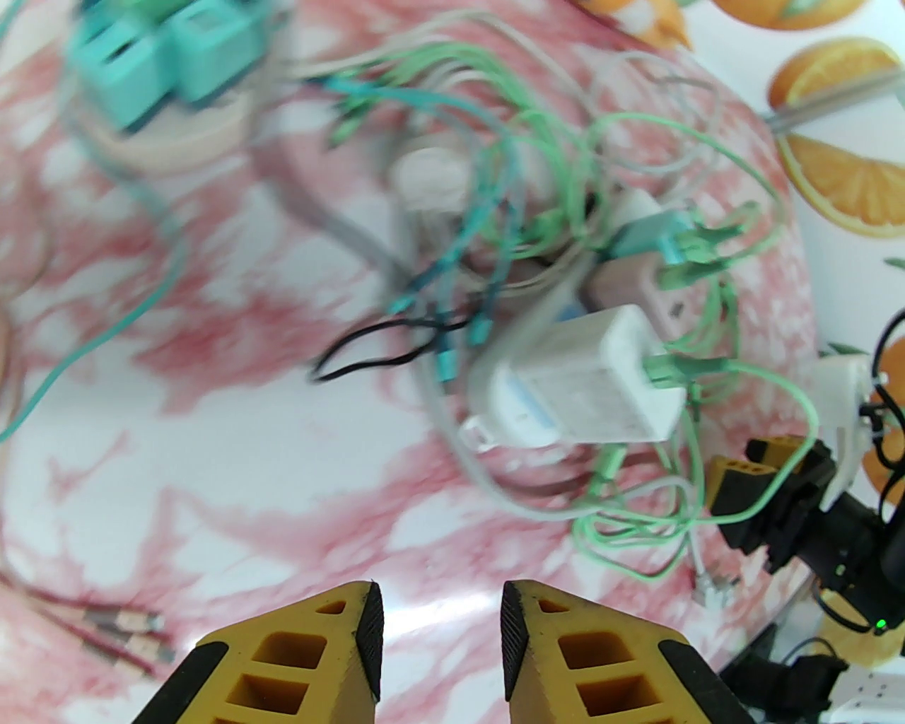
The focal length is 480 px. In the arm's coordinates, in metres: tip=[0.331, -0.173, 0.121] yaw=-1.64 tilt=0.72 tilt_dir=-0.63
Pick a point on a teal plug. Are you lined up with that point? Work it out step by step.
Teal plug: at (215, 41)
Spot straight below the gripper: (300, 499)
Offset right in the picture ≈ -0.059 m
Offset up in the picture ≈ 0.157 m
Picture right, in the arm's axes = (cos(yaw), sin(yaw)) = (cos(-1.64), sin(-1.64)) = (-0.069, -0.998)
Picture up, in the arm's axes = (-sin(yaw), cos(yaw)) = (0.998, -0.069)
Move = offset right × picture right + offset up × picture up = -0.059 × (-0.069, -0.998) + 0.157 × (0.998, -0.069) = (0.161, 0.048) m
Goal = tip + move = (0.331, -0.173) + (0.161, 0.048) = (0.492, -0.125) m
Distance to move = √(0.161² + 0.048²) = 0.168 m
Lined up (within 0.02 m)? 0.168 ≥ 0.02, so no
